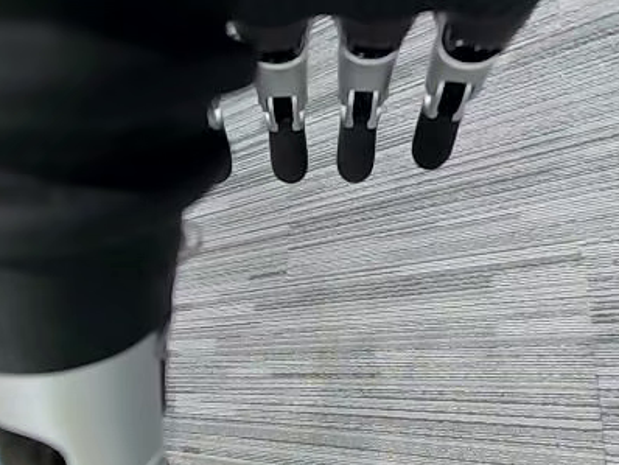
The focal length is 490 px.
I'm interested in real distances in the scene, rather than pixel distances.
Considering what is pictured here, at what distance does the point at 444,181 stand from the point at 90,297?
2.278 ft

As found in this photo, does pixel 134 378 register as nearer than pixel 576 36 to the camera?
Yes

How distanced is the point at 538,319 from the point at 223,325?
49.6 centimetres

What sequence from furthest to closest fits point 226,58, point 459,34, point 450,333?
point 450,333
point 459,34
point 226,58

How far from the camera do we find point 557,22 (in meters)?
0.693

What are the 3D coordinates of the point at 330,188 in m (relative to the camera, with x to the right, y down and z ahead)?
(0.033, -0.070, 0.817)

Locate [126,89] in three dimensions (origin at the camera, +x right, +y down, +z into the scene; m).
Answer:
(-0.020, -0.015, 0.053)

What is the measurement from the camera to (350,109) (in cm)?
17.0

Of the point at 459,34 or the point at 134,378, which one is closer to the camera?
the point at 134,378

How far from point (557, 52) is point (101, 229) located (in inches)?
29.37

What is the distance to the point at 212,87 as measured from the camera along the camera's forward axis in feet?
0.213

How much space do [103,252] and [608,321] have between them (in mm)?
637

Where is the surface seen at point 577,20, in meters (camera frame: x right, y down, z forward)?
(0.335, -0.264, 0.679)

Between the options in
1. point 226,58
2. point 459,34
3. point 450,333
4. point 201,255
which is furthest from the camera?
point 201,255

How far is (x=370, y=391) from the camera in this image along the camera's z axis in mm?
691

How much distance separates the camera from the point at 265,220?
870mm

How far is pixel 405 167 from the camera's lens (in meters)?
0.754

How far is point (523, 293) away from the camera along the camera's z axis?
2.056 ft

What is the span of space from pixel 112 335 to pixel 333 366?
69.1 cm

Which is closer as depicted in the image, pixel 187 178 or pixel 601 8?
pixel 187 178

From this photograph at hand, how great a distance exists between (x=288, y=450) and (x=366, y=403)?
150mm

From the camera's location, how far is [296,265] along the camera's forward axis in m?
0.811

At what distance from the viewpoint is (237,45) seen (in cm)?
6.4
